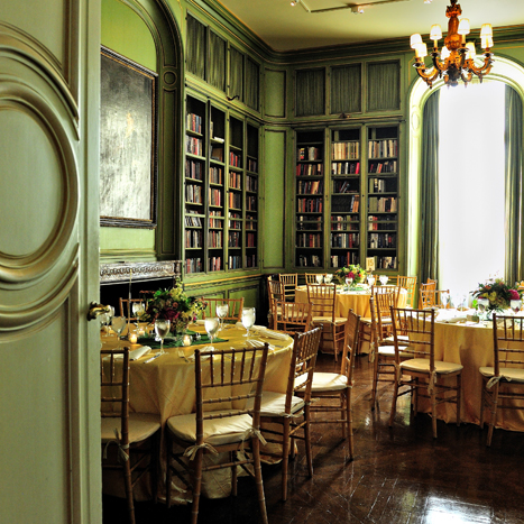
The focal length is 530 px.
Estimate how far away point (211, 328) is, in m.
3.454
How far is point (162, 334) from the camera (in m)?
3.305
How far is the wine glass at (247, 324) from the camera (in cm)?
358.8
